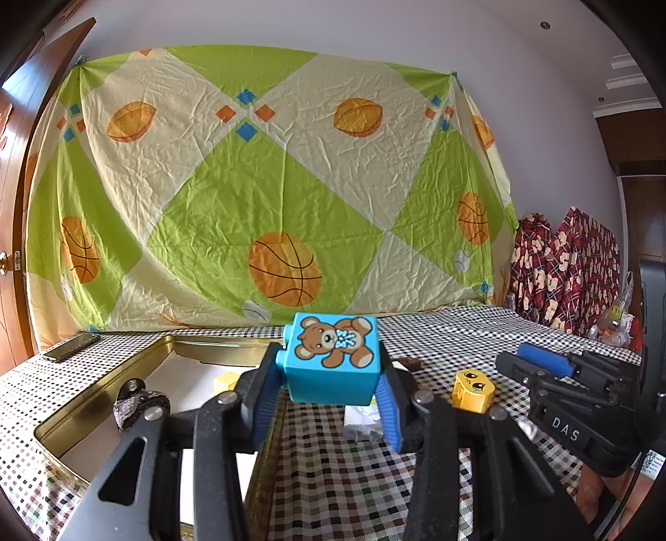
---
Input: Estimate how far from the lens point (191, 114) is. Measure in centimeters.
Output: 41.7 cm from the camera.
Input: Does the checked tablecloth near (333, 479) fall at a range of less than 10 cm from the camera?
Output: No.
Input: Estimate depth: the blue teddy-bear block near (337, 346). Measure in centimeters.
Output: Its depth is about 10.2 cm.
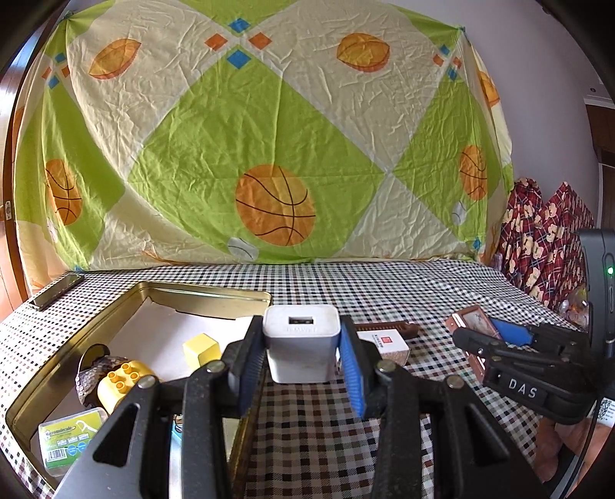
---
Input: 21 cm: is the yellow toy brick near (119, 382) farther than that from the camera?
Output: No.
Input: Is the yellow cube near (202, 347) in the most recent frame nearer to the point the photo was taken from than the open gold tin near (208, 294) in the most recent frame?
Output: Yes.
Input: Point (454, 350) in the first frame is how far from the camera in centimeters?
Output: I'd estimate 39.3 cm.
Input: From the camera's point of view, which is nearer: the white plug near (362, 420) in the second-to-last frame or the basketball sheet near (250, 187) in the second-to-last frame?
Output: the white plug
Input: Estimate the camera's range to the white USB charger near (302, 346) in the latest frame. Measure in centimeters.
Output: That's 10.9 cm.
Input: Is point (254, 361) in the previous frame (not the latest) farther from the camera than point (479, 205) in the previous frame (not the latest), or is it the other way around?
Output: point (479, 205) in the previous frame (not the latest)
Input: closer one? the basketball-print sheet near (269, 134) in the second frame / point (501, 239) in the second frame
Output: That would be the basketball-print sheet near (269, 134) in the second frame.
